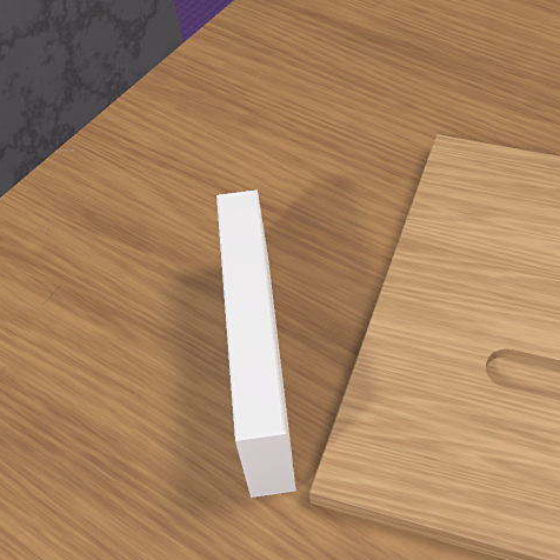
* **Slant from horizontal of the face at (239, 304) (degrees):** 0
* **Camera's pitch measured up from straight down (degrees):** 38
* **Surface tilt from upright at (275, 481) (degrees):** 0
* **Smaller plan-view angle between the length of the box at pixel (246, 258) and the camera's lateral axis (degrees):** 84
